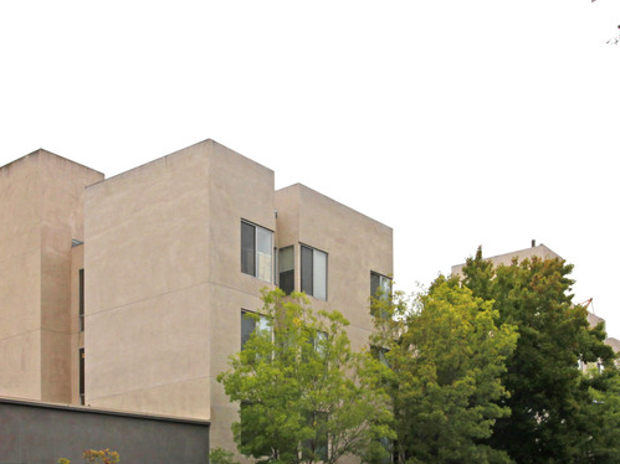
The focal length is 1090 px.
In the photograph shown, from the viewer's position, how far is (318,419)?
3200cm

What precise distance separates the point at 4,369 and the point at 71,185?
7492 mm

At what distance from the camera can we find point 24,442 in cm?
2636

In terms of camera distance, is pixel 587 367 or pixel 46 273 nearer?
pixel 46 273

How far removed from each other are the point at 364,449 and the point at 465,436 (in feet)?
15.8

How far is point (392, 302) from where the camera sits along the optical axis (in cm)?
3988

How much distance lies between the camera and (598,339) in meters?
45.7

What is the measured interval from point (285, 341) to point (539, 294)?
14.3 metres

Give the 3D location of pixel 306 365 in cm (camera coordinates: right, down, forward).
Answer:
(-11, 388, 3147)

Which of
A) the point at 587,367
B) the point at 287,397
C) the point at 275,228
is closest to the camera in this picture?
the point at 287,397

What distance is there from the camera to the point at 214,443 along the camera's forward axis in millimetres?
33089

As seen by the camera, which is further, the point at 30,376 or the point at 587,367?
the point at 587,367

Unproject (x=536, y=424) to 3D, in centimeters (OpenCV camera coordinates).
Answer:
(870, 748, 4252)

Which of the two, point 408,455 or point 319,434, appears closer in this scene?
point 319,434

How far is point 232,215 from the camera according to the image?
35.2 metres

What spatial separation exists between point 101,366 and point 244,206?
24.2 ft

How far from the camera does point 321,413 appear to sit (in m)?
32.1

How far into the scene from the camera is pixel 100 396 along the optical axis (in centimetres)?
3632

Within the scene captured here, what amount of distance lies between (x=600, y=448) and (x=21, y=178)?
92.9 ft

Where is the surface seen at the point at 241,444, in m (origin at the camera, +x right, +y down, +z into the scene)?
(-2.02, 6.31, 31.86)

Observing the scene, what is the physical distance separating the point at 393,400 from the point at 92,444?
12170 millimetres

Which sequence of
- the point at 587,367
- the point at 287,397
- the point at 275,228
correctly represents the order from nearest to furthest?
1. the point at 287,397
2. the point at 275,228
3. the point at 587,367

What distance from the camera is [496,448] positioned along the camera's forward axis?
42.3 meters
